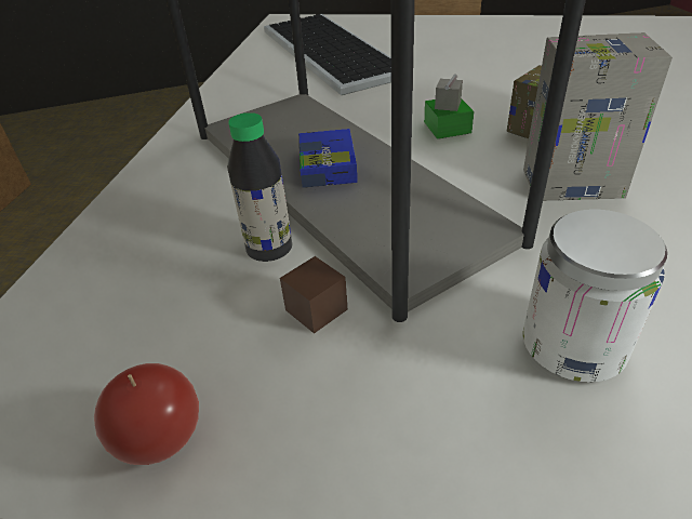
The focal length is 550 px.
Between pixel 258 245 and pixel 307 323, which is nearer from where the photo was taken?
pixel 307 323

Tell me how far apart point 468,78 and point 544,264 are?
574 mm

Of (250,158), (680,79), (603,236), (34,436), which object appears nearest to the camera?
(603,236)

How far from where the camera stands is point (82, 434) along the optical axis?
16.81 inches

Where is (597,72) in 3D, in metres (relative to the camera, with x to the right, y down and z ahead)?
(0.241, -0.179, 0.527)

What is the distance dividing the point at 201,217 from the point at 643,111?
0.484 meters

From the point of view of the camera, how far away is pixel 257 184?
0.511 metres

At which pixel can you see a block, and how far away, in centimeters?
(449,95), 72.2 centimeters

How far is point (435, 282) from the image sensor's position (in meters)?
0.508

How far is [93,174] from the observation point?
2.322m

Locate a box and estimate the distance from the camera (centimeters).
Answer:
[327,158], 63.9 centimeters

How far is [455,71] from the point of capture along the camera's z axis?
91.4 centimetres

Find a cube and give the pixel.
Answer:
(315,293)

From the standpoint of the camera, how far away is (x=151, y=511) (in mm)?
377

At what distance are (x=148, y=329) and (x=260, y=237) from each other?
13.6 centimetres

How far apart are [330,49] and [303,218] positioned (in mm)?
501

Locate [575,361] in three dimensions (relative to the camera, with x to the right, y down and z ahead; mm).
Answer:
(175, 78, 419)

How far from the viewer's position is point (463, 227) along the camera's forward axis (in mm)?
568

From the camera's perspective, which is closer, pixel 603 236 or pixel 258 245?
pixel 603 236

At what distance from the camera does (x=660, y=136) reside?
2.356 ft
